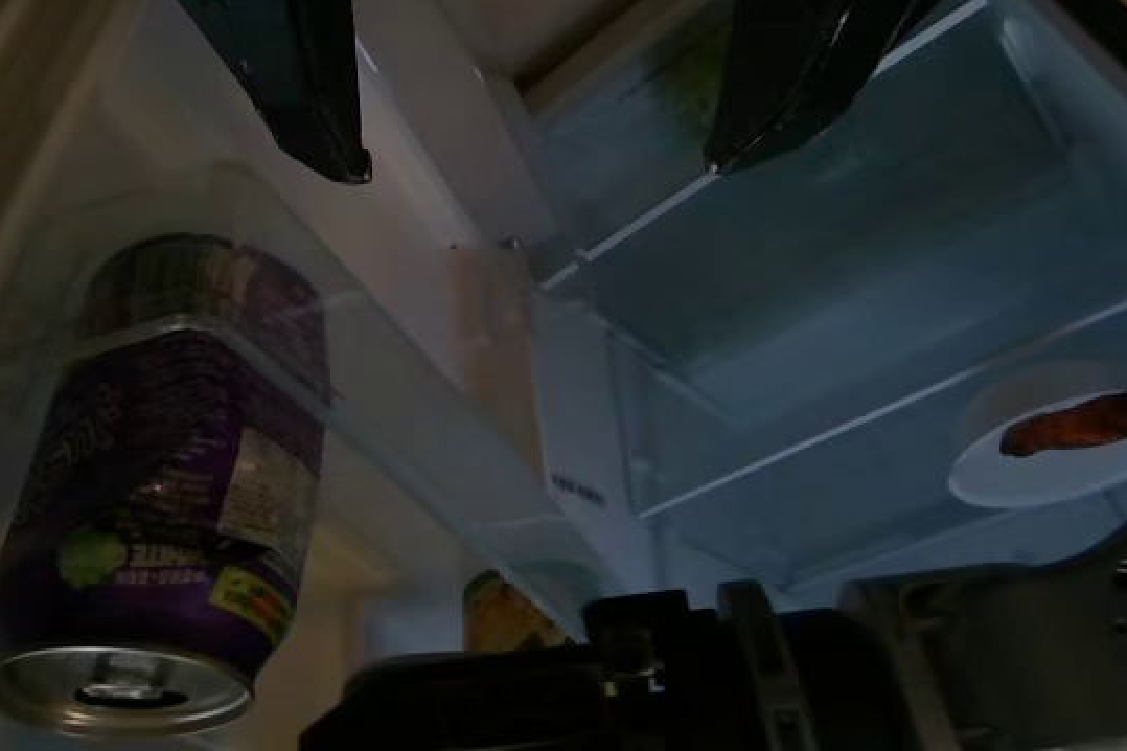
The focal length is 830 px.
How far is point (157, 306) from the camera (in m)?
0.186
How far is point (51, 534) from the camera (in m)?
0.160
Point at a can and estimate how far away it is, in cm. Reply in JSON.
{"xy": [141, 595], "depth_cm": 15.6}
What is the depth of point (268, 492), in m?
0.182
